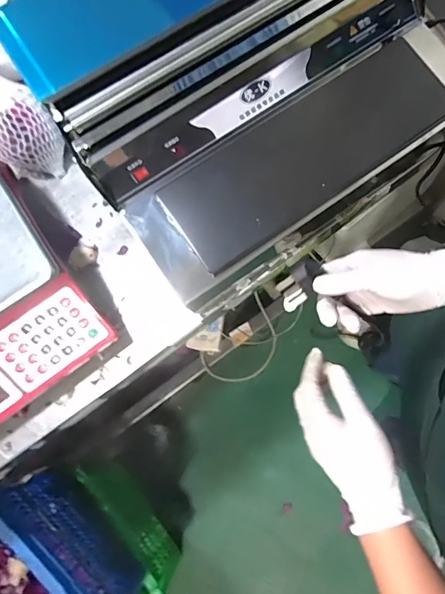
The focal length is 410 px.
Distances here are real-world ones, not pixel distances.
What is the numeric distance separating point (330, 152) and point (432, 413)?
0.389 meters

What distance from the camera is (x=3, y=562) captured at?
92.1cm

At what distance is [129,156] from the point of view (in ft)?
1.628

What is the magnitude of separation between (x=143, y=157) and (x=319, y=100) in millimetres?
257

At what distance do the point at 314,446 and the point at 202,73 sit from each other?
1.395 feet

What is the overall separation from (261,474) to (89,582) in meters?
0.575

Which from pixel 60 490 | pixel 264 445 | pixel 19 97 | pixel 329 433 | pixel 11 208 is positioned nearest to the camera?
pixel 329 433

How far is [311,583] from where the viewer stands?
1.115 meters

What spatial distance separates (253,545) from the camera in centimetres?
118.7

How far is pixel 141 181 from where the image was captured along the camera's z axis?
0.505 m

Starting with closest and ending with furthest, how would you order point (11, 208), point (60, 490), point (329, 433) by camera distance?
point (329, 433) → point (11, 208) → point (60, 490)

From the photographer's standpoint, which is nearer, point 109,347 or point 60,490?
point 109,347

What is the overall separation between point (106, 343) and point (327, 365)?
293 mm

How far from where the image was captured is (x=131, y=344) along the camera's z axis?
59.2 centimetres

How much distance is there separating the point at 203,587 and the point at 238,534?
0.169 meters

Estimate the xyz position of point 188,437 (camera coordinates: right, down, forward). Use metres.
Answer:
(-0.090, 0.426, 1.310)

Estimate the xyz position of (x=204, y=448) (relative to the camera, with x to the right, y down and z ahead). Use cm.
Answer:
(-4.1, 45.9, 130.1)

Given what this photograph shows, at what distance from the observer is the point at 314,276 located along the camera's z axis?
374mm

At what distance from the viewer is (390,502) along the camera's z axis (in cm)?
33.3

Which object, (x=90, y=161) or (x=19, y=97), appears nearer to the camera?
(x=90, y=161)

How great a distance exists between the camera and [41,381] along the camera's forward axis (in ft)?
1.814

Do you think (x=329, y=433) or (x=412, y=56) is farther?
(x=412, y=56)

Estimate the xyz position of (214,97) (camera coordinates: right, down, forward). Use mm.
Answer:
(-6, -246, 487)
